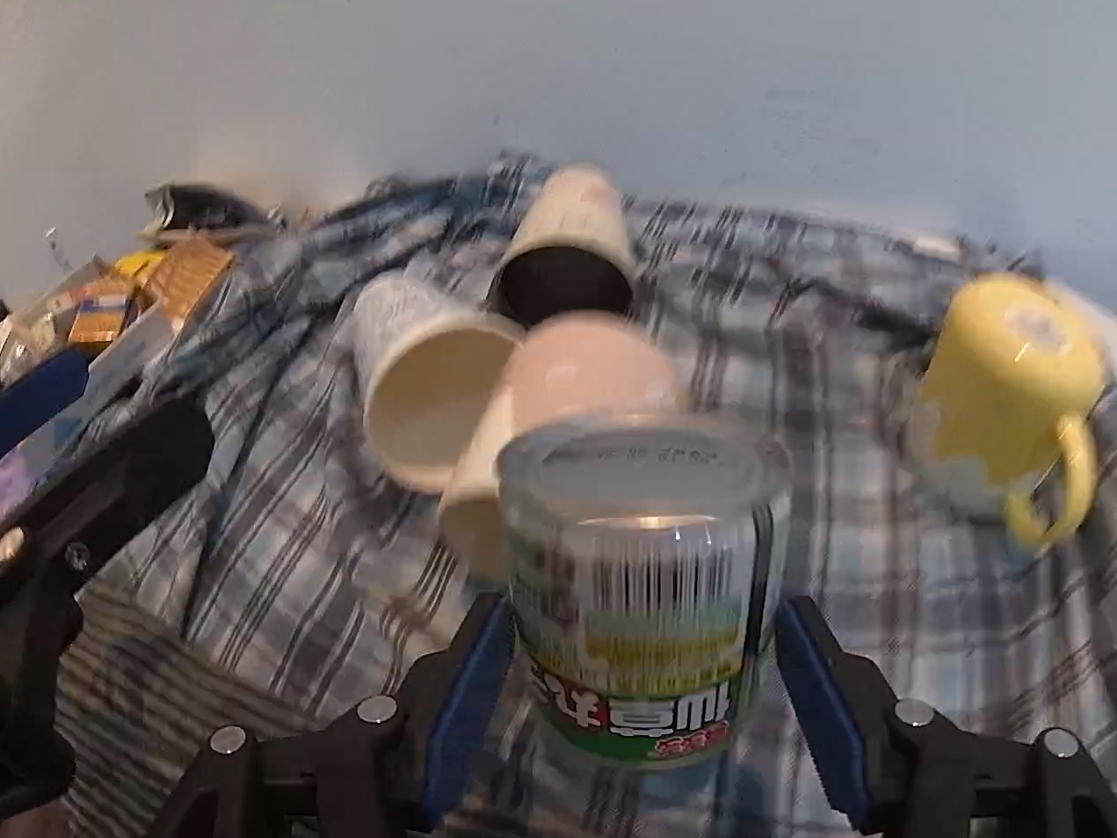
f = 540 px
After releasing the yellow mug at (1014, 380), which way in the camera image should the wrist move to get to the tin can at (642, 530), left or right?
Left.
If I put my fingers on the right side of the yellow mug at (1014, 380), from the camera's view, are they between the yellow mug at (1014, 380) and the tin can at (642, 530)?
No.
With one ping from a sonar on the camera, would it pick up the echo off the yellow mug at (1014, 380) before the one off the tin can at (642, 530)?
No.
Should the camera pan right to bring the plaid cloth at (311, 578) to the centre of the shot?
No.
If you moved straight from the lens to each object at the same pace, which trip, to the yellow mug at (1014, 380) or the tin can at (642, 530), would be quicker?
The tin can.
